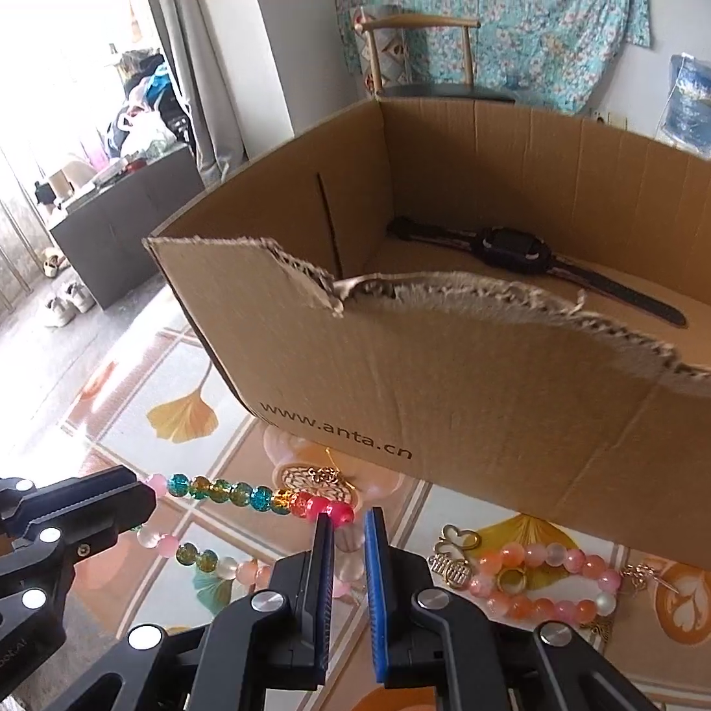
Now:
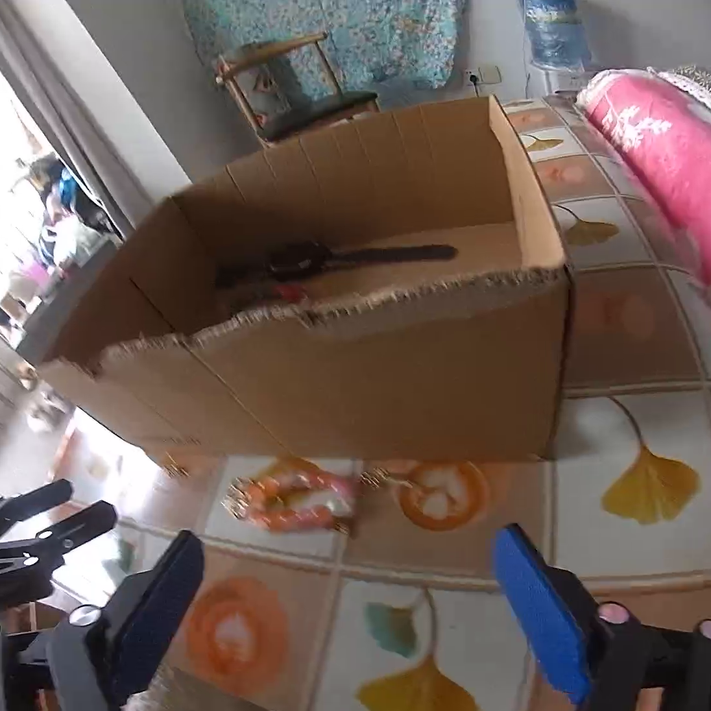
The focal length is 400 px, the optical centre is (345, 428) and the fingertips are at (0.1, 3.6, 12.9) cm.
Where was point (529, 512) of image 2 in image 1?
out of view
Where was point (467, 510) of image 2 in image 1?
[706, 624]
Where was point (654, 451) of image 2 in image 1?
out of view
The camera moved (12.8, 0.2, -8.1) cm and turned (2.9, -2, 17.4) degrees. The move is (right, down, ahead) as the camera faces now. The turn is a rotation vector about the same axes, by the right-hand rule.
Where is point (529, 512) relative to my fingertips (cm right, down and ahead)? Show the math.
In image 1: out of view, so can't triangulate
Depth by eye ≈ 16.5 cm
Right of the camera ≈ 8.3 cm
Down from the camera ≈ 3.8 cm
Offset = (right, down, depth) - fingertips = (8.3, 3.8, 16.5) - (0.1, 3.6, 12.9) = (8.2, 0.2, 3.6) cm
Between the fingers? no
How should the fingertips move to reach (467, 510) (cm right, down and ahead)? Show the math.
In image 1: (706, 624)
Lens distortion: too large to triangulate
Depth by eye ≈ 17.7 cm
Right of the camera ≈ 5.7 cm
Down from the camera ≈ 3.8 cm
Offset = (right, down, depth) - fingertips = (5.7, 3.8, 17.7) - (0.1, 3.6, 12.9) = (5.6, 0.2, 4.8) cm
Between the fingers? no
